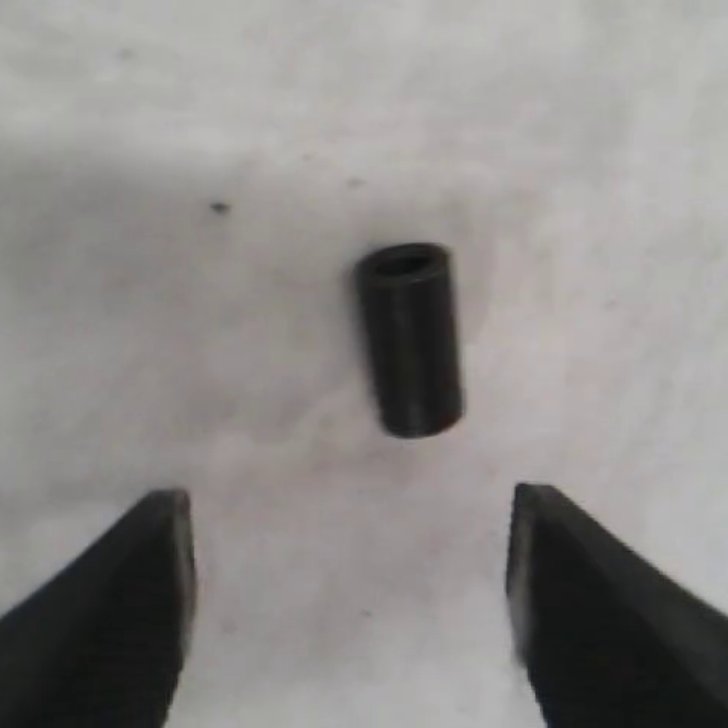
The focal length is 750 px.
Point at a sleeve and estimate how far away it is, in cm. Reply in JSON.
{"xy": [410, 338], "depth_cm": 13.5}
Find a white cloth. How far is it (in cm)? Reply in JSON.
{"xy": [40, 182], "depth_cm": 10.5}
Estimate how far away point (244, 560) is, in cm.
14.2
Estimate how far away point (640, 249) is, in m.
0.165
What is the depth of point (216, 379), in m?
0.126
